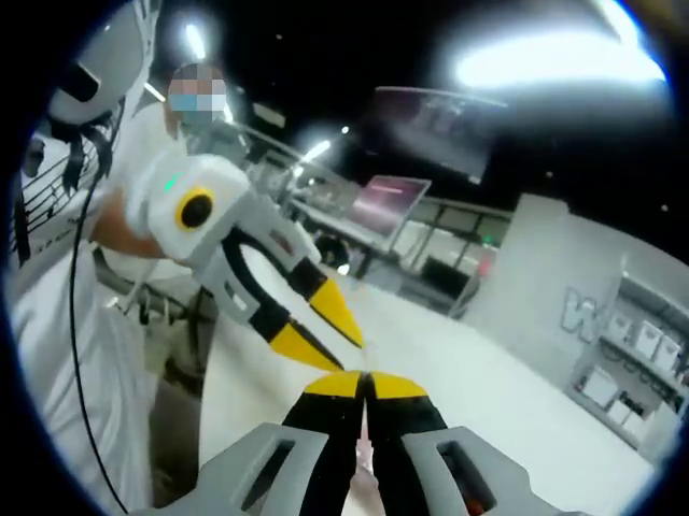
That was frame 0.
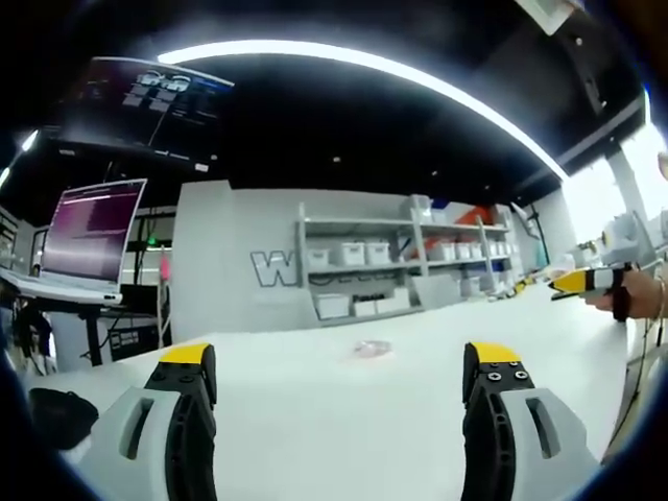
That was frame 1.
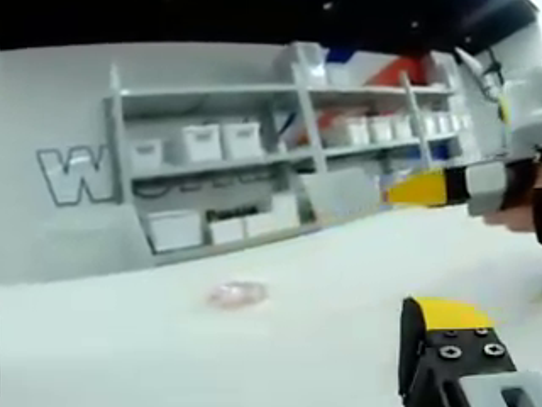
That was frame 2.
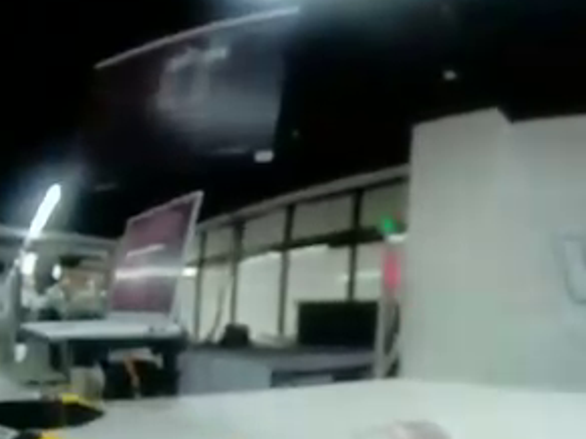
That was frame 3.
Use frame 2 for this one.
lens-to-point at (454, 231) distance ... 65 cm.
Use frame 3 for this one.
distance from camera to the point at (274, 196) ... 512 cm.
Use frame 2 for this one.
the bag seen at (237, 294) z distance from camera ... 50 cm.
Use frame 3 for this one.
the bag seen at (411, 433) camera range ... 46 cm.
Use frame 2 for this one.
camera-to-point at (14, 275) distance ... 217 cm.
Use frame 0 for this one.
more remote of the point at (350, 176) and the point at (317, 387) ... The point at (350, 176).
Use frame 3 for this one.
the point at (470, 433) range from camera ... 52 cm.
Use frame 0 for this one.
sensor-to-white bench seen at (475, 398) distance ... 30 cm.
